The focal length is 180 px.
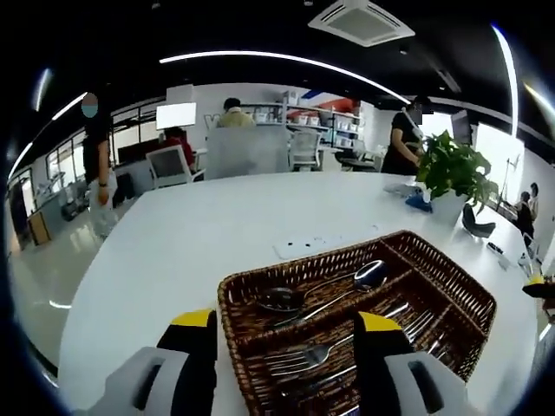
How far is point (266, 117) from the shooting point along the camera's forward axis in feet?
12.426

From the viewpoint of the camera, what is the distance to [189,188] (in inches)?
26.51

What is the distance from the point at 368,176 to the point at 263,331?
1072 mm

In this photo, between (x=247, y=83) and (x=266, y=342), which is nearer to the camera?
(x=266, y=342)

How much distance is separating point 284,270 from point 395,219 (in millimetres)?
426

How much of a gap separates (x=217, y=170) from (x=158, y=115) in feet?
6.297

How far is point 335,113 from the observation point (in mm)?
4047

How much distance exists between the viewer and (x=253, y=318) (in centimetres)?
19.4

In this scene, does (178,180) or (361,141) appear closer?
(178,180)

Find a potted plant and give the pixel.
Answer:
[452, 178]

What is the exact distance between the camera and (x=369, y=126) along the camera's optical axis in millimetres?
4646

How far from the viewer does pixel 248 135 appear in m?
0.930

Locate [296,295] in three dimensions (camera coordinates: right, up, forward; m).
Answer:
(0.011, -0.091, 0.215)

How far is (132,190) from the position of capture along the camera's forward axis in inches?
97.94

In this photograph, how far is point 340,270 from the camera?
0.262m

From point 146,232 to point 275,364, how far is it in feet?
1.382

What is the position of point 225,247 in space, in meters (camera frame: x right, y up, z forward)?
(-0.121, -0.048, 0.339)

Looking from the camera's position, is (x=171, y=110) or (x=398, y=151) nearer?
(x=398, y=151)
